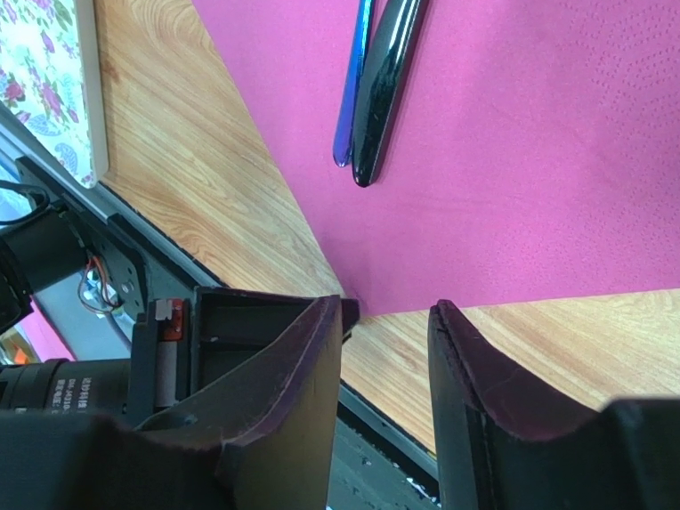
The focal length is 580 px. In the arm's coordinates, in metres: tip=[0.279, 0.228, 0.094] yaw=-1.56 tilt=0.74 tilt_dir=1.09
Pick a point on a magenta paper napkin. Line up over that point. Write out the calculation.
Magenta paper napkin: at (544, 123)
Going straight down, the gripper lands at: (527, 193)
Error right in the image ≈ 0.003 m
Error up in the image ≈ 0.027 m
Image right, in the arm's axes = (cos(yaw), sin(yaw)) = (cos(-1.56), sin(-1.56)) = (0.011, -1.000)
Image up, in the arm's axes = (-sin(yaw), cos(yaw)) = (1.000, 0.011)
Move = error right * image right + error up * image up = 0.003 * (0.011, -1.000) + 0.027 * (1.000, 0.011) = (0.027, -0.003) m
Goal = tip + move = (0.279, 0.228) + (0.027, -0.003) = (0.306, 0.225) m
Length of the move = sqrt(0.027^2 + (-0.003)^2) = 0.027 m
Lined up before the move (within 0.02 m)? 0.027 >= 0.02, so no
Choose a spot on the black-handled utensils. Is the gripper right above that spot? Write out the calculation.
Black-handled utensils: at (391, 43)
Going straight down, the gripper lands at: (527, 193)
Error right in the image ≈ -0.055 m
Error up in the image ≈ 0.046 m
Image right, in the arm's axes = (cos(yaw), sin(yaw)) = (cos(-1.56), sin(-1.56)) = (0.011, -1.000)
Image up, in the arm's axes = (-sin(yaw), cos(yaw)) = (1.000, 0.011)
Move = error right * image right + error up * image up = -0.055 * (0.011, -1.000) + 0.046 * (1.000, 0.011) = (0.045, 0.056) m
Goal = tip + move = (0.279, 0.228) + (0.045, 0.056) = (0.324, 0.284) m
Length of the move = sqrt(0.045^2 + 0.056^2) = 0.072 m
Lined up (within 0.02 m)? 0.072 >= 0.02, so no
